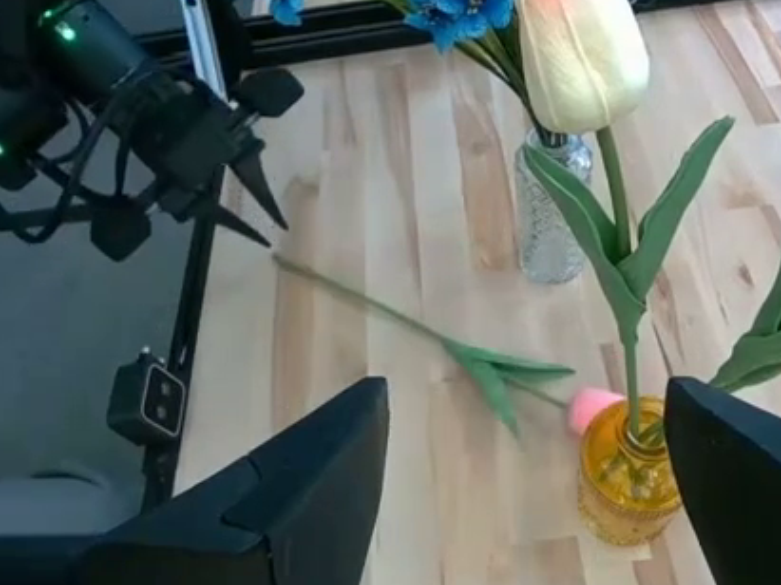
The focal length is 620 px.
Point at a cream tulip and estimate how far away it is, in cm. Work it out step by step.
Position in the image: (582, 37)
Edge pixels: (524, 53), (641, 39)
Apparent size = √((641 - 524)² + (53 - 39)²) = 118 px
Real size ≈ 3.1 cm
Distance from the camera = focal length × real size / apparent size = 620 × 3.1 / 118 = 16.3 cm
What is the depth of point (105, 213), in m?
0.42
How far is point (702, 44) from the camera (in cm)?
65.0
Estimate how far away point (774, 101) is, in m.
0.59
